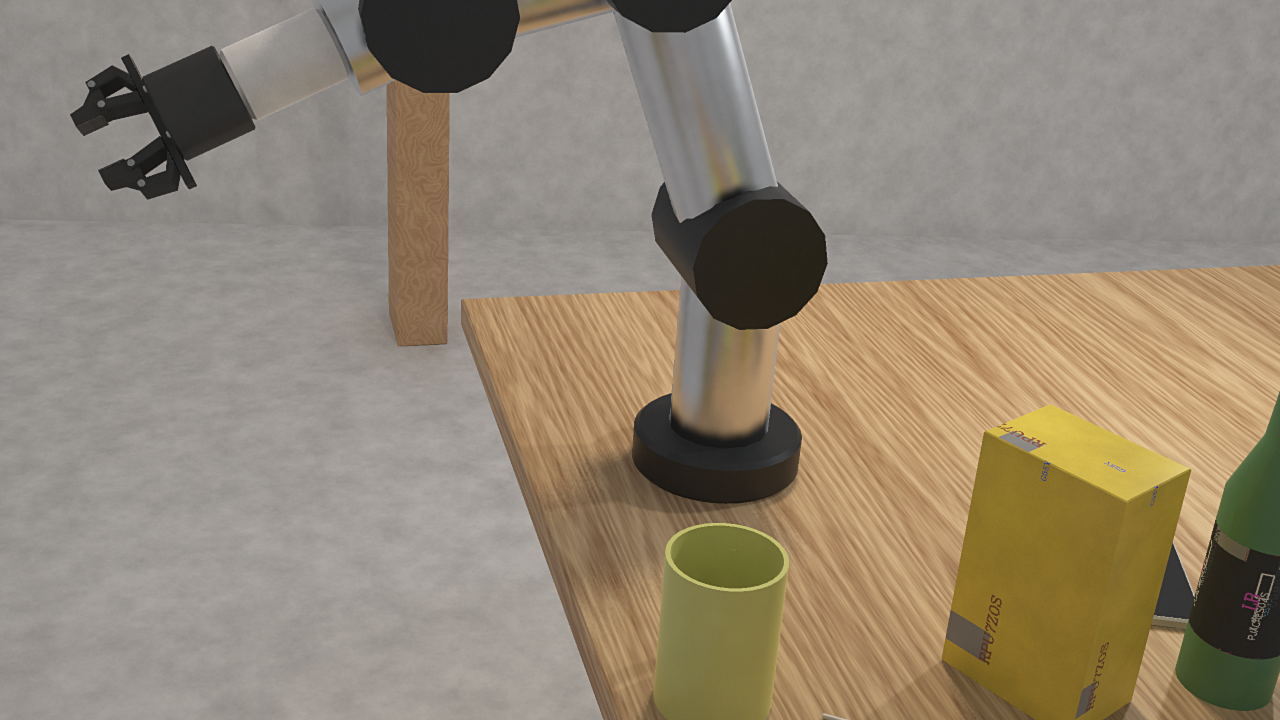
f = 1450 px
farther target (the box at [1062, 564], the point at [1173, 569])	point at [1173, 569]
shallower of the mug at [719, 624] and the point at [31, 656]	mug at [719, 624]
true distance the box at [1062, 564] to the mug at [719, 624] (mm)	206
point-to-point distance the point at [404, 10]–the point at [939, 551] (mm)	536
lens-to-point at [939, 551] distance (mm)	1062
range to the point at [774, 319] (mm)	1053
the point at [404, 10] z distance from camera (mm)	916
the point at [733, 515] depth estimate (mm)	1089
